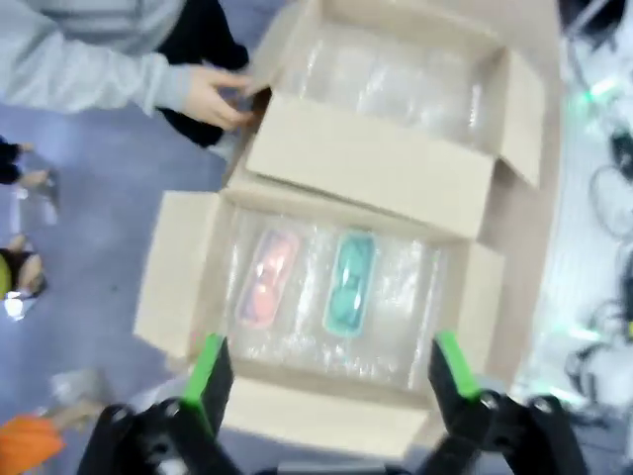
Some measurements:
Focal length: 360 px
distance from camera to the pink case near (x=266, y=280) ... 0.564m.
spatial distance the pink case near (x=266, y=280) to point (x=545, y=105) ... 0.659m.
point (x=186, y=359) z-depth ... 0.467m.
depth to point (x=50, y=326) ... 1.416m.
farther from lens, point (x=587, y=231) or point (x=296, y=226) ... Point (x=587, y=231).
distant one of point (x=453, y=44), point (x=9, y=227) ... Point (x=9, y=227).
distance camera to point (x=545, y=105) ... 0.605m.
